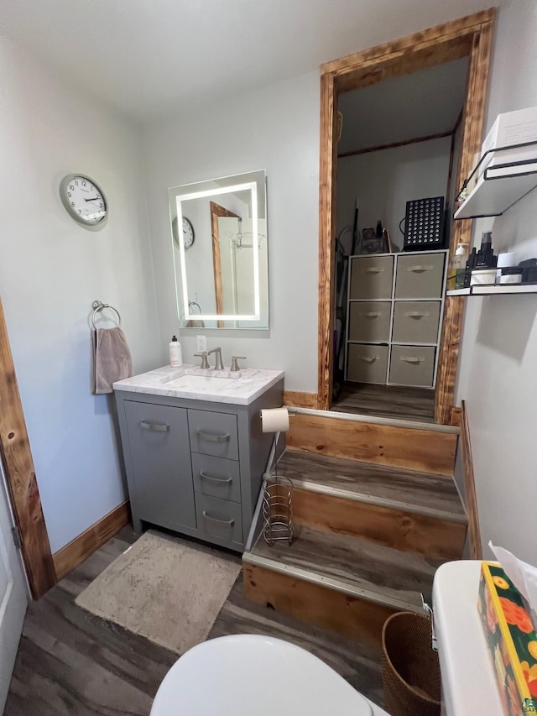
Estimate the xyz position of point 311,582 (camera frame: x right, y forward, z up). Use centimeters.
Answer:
(18, 125, -93)

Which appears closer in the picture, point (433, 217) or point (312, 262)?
point (312, 262)

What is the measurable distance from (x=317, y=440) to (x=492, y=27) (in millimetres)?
2000

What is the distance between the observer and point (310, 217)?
164 cm

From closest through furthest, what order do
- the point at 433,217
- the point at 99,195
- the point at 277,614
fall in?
the point at 277,614, the point at 99,195, the point at 433,217

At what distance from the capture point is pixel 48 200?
1.44 meters

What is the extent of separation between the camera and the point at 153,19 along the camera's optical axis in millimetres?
1188

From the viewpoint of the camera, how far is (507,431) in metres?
0.91

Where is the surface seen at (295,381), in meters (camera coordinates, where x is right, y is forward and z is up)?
(0.17, 1.86, -0.14)

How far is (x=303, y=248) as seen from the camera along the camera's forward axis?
5.54 ft

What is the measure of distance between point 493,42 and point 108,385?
7.73 feet

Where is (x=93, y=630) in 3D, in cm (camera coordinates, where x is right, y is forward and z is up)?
(-77, 132, -119)

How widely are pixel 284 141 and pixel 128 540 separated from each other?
2449mm

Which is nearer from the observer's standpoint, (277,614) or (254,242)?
(277,614)

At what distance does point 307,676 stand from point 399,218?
9.43 feet

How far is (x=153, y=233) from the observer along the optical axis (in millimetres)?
2035

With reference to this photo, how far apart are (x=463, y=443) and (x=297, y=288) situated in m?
1.14

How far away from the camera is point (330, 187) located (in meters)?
1.57

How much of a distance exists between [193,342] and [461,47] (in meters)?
2.00

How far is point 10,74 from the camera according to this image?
128 cm

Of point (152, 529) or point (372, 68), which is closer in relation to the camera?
point (372, 68)

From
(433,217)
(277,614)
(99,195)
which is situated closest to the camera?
(277,614)

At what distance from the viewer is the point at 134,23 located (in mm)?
1198
